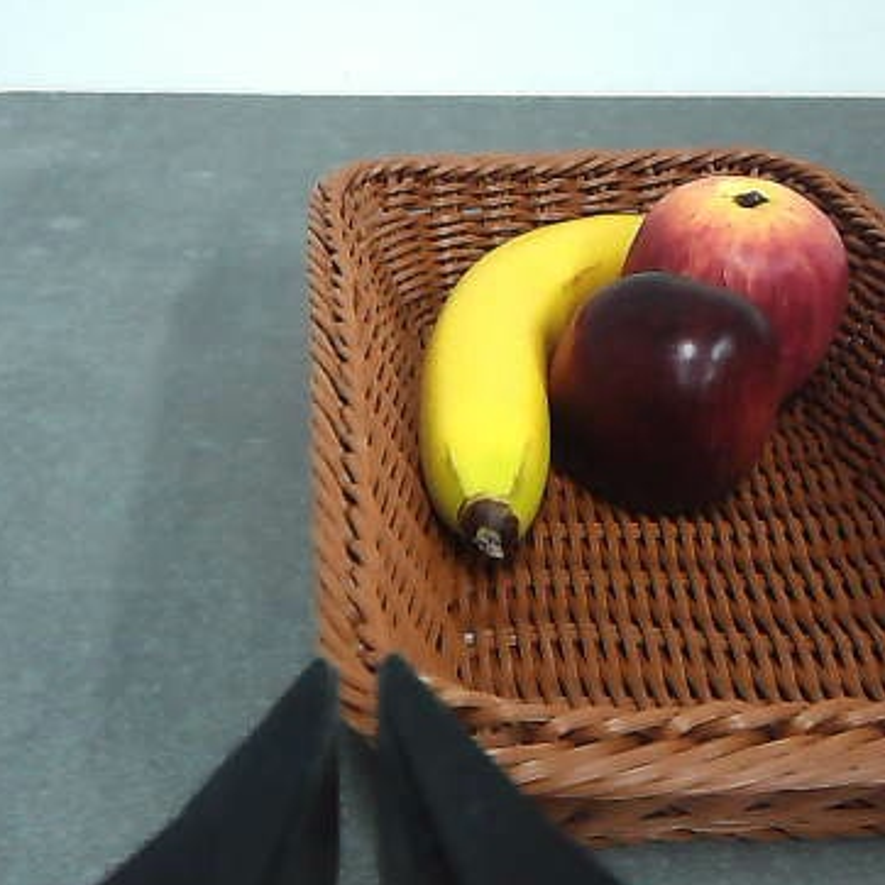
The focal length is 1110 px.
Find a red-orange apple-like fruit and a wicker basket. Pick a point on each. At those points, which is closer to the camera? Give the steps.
Red-orange apple-like fruit: pixel (739, 233), depth ≈ 33.6 cm
Wicker basket: pixel (864, 649), depth ≈ 27.8 cm
Depths: 27.8 < 33.6
Answer: wicker basket
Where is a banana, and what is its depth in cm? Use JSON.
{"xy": [482, 429], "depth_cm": 29.5}
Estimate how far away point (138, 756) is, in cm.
26.3
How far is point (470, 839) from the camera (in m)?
0.083
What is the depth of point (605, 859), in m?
0.239
